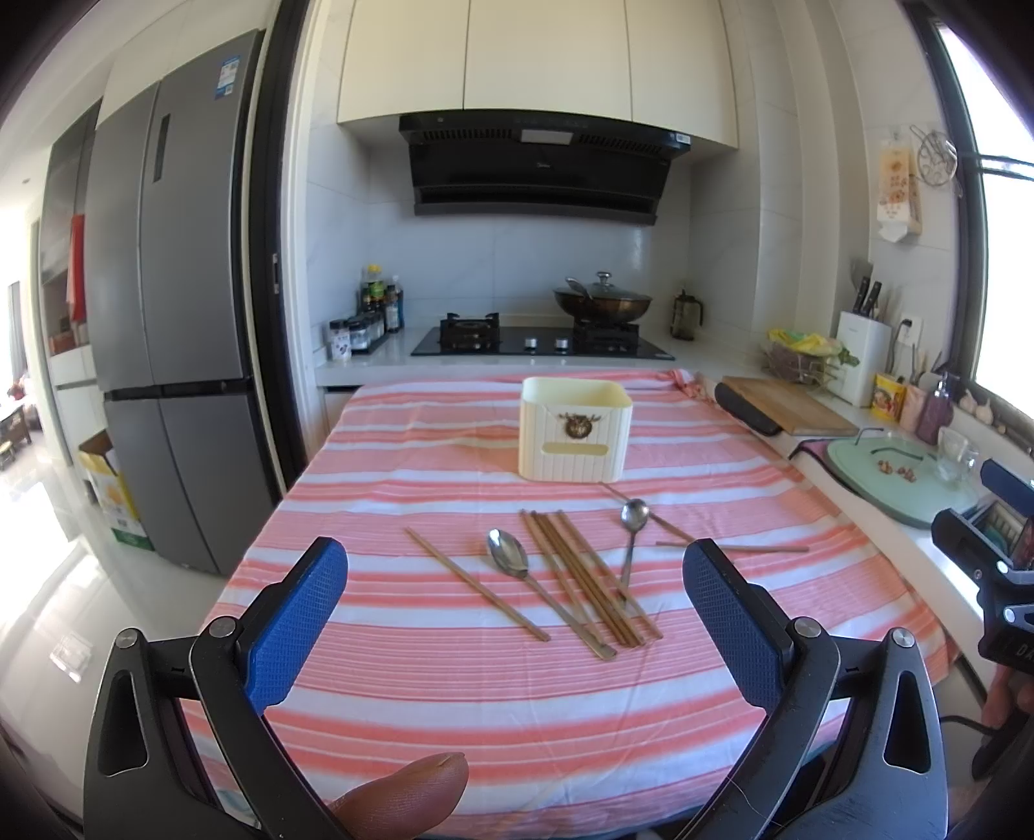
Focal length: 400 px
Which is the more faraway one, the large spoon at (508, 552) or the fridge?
the fridge
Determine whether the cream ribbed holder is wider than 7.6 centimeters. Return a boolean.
true
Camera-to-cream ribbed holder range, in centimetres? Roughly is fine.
about 55 centimeters
